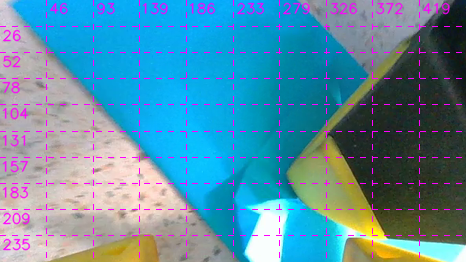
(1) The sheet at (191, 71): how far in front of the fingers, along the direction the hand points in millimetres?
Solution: 61 mm.
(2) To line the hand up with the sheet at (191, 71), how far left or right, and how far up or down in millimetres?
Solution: 25 mm left, 40 mm up.
